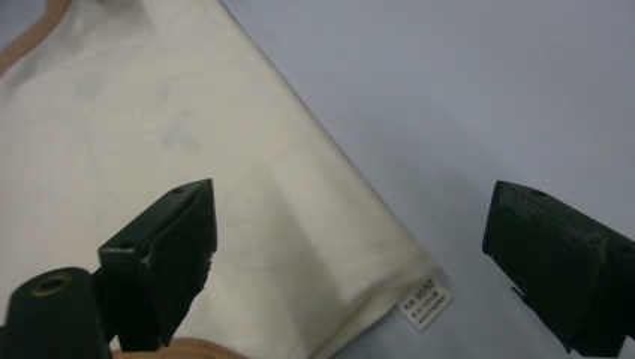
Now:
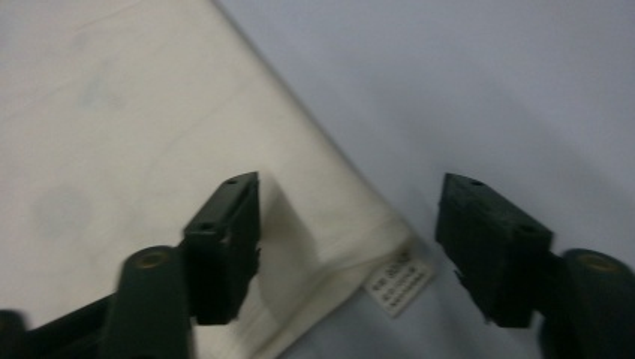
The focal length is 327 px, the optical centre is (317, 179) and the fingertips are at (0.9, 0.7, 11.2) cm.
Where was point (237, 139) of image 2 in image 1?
[296, 183]
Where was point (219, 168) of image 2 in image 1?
[280, 205]
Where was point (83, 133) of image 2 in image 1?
[167, 170]
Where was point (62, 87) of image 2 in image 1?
[149, 130]
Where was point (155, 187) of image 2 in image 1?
[227, 217]
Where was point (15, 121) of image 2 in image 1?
[111, 157]
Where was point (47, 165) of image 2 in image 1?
[138, 194]
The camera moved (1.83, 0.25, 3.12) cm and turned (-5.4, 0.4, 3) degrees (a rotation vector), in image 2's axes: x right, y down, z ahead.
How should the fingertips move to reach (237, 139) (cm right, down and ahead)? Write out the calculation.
In image 1: (296, 183)
Lens distortion: small
Without the rotation = (296, 183) rotated by (5.4, -0.4, -3) degrees = (293, 153)
Parallax in x = 293 - 237 = 56 px
Pixels from centre = 293 - 317 = -24 px
Depth = (focal length × move right - pixels from centre × move ahead) / parallax = (327 × 1.83 - (-24) × 3.12) / 56 = (598.41 - (-74.88)) / 56 = 673.29 / 56 = 12.0 cm
Right of the camera = (x - centre x) × depth / focal length = (237 - 317) × 12.0 / 327 = -2.9 cm
Down from the camera = (y - centre y) × depth / focal length = (139 - 179) × 12.0 / 327 = -1.5 cm
From the fingertips = (right, down, depth) - fingertips = (-2.9, -1.5, 12.0) - (0.9, 0.7, 11.2) = (-3.8, -2.2, 0.8) cm
Would the fingertips close on that exact spot? maybe
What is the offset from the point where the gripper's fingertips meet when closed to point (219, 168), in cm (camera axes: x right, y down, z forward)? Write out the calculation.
In image 1: (280, 205)
Lens distortion: small
Without the rotation = (280, 205) rotated by (5.4, -0.4, -3) degrees = (278, 176)
Parallax in x = 278 - 219 = 59 px
Pixels from centre = 278 - 317 = -39 px
Depth = (focal length × move right - pixels from centre × move ahead) / parallax = (327 × 1.83 - (-39) × 3.12) / 59 = (598.41 - (-121.68)) / 59 = 720.09 / 59 = 12.2 cm
Right of the camera = (x - centre x) × depth / focal length = (219 - 317) × 12.2 / 327 = -3.7 cm
Down from the camera = (y - centre y) × depth / focal length = (168 - 179) × 12.2 / 327 = -0.4 cm
From the fingertips = (right, down, depth) - fingertips = (-3.7, -0.4, 12.2) - (0.9, 0.7, 11.2) = (-4.6, -1.1, 1.0) cm
Would the fingertips close on that exact spot? maybe
